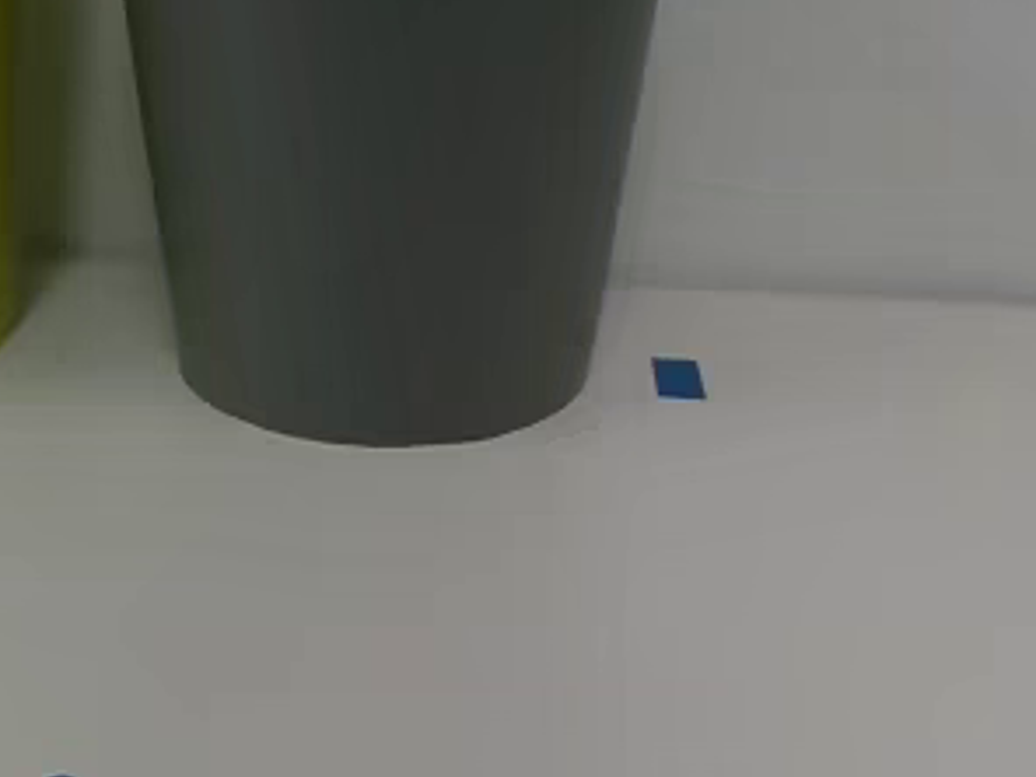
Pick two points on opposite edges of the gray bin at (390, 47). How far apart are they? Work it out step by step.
Real size ~ 16.5 cm
Edges: (133, 55), (635, 100)
Size in pixels = sqrt((635 - 133)**2 + (100 - 55)**2) = 504 px
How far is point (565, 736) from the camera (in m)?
0.340
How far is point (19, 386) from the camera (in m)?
0.487
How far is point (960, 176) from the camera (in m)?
0.639
